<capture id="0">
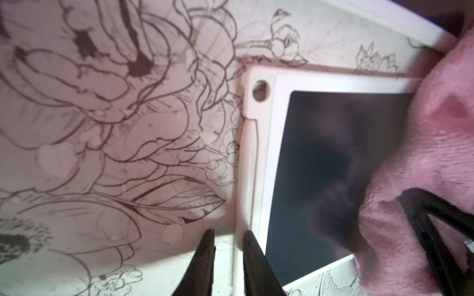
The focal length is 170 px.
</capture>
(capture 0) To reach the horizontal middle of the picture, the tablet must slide left.
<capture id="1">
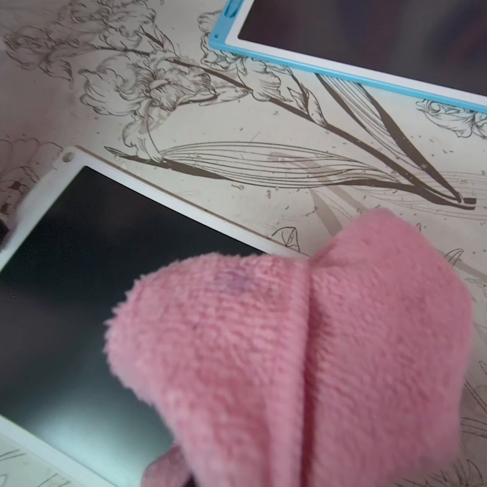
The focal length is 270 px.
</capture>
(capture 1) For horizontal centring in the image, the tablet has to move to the right.
